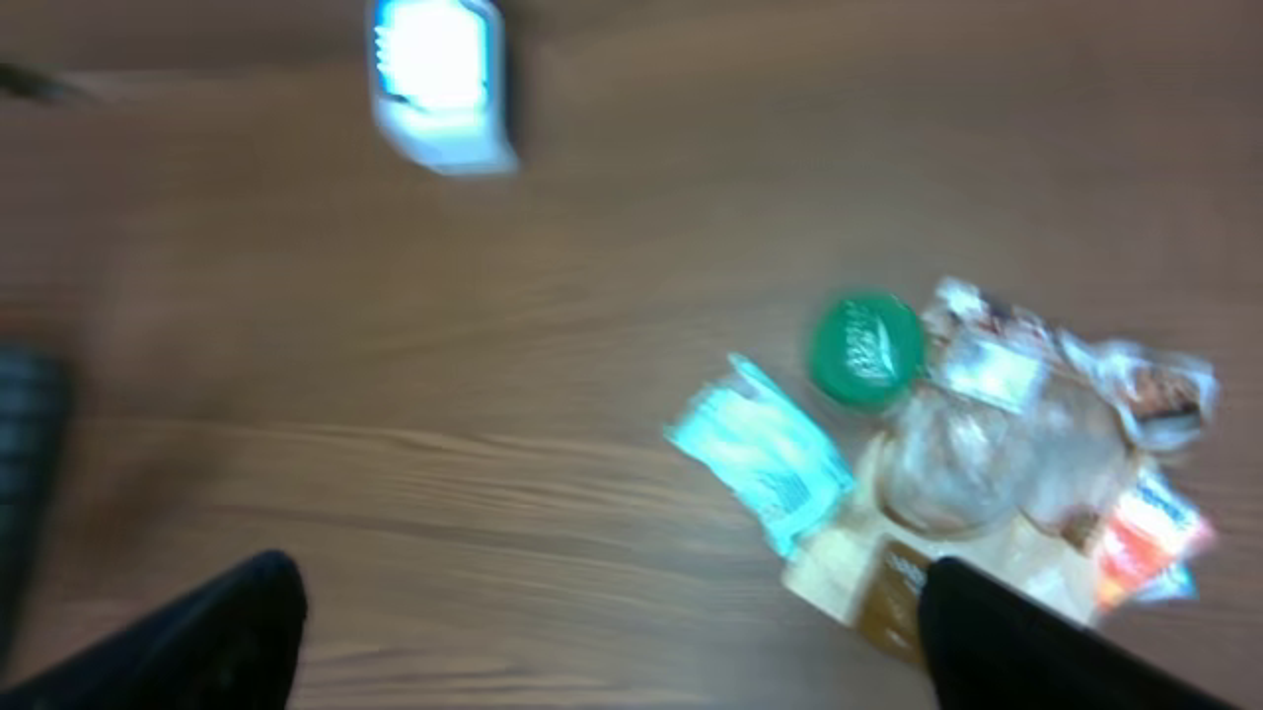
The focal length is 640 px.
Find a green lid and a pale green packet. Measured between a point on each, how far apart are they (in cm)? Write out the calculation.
Green lid: pixel (865, 355), depth ≈ 35.3 cm
Pale green packet: pixel (742, 430), depth ≈ 42.1 cm
Offset in the image plane ≈ 7.4 cm
Depth offset = 42.1 − 35.3 = 6.8 cm
Straight-line distance = √(offset in the image plane² + depth offset²) = √(7.4² + 6.8²) = 10.0 cm
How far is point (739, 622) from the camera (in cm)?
41.8
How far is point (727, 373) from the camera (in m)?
0.456
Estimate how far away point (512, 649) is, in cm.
45.5
